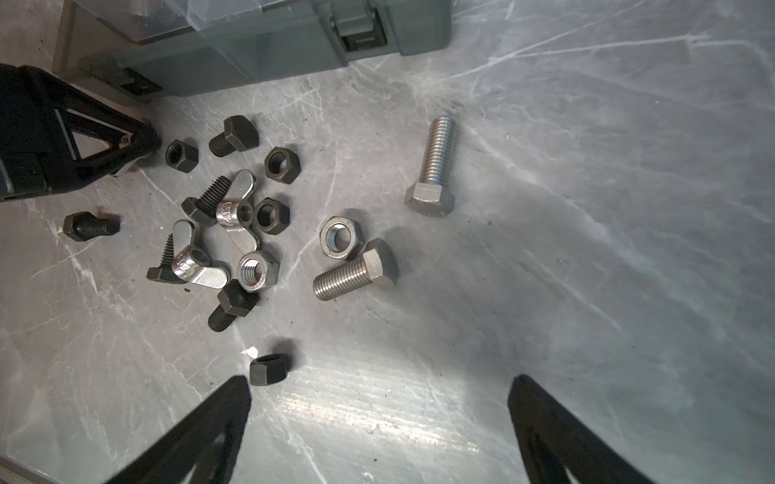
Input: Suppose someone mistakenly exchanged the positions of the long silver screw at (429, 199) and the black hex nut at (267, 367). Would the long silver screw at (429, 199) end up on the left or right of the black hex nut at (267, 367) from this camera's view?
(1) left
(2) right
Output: (1) left
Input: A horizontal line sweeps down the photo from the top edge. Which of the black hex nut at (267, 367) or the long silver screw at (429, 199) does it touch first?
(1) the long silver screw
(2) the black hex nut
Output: (1) the long silver screw
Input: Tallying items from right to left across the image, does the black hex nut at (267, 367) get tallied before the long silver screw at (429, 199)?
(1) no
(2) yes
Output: (1) no
